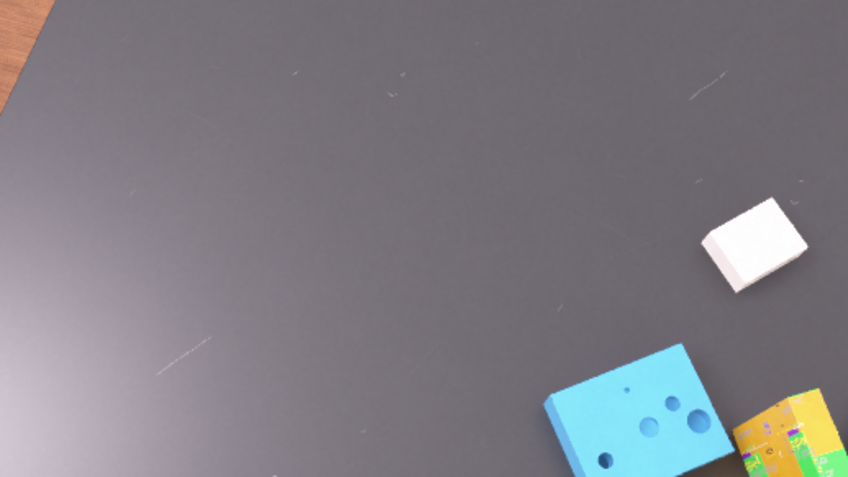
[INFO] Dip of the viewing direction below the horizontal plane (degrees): 68
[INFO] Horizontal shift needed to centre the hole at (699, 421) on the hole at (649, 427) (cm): 4
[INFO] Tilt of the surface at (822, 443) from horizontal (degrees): 0
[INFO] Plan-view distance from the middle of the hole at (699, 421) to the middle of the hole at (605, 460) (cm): 9
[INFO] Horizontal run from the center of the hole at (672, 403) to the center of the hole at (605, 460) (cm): 7
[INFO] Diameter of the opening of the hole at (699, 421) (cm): 2
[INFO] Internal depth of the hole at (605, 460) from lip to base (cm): 2
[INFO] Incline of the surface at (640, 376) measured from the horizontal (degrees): 0
